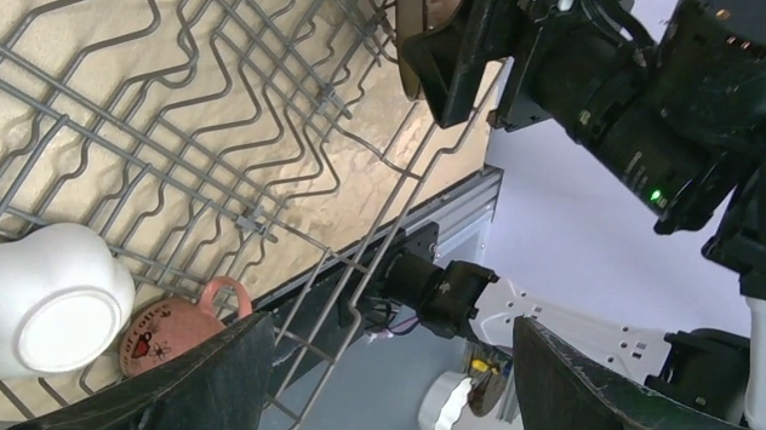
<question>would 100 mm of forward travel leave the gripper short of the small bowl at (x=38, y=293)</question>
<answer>Nope.</answer>
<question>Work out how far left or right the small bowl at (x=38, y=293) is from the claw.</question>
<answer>About 193 mm to the left.</answer>
